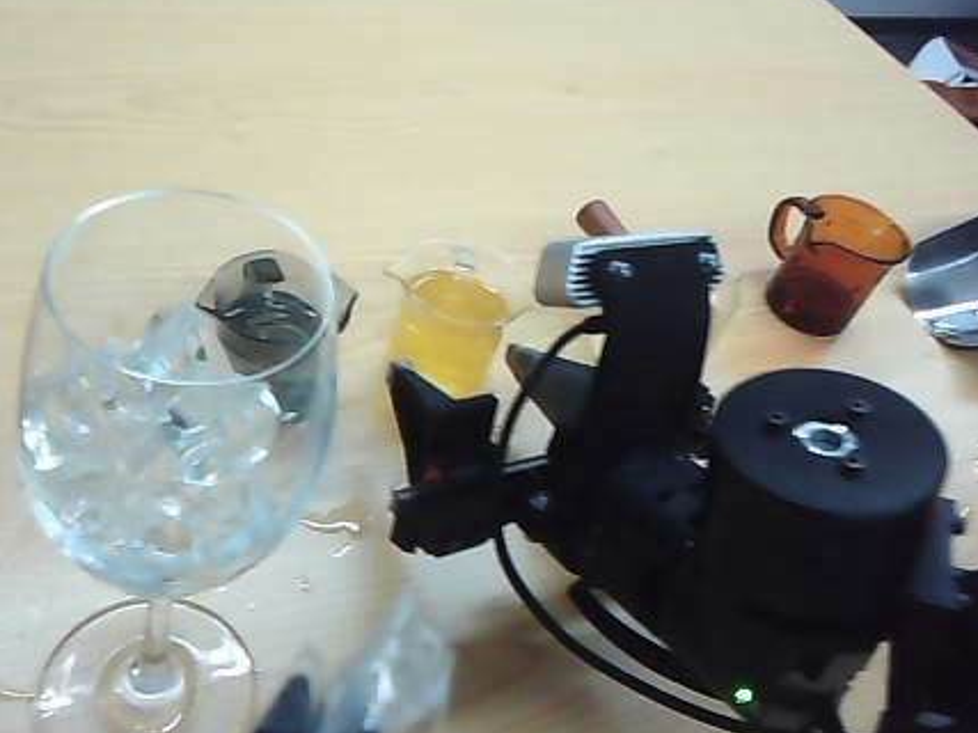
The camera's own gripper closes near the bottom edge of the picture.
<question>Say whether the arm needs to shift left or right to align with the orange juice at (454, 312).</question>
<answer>right</answer>
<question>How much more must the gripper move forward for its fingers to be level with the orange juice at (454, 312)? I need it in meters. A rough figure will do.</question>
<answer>roughly 0.36 meters</answer>
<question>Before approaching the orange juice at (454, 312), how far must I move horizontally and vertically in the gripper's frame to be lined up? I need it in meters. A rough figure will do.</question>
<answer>right 0.02 meters, then down 0.16 meters</answer>
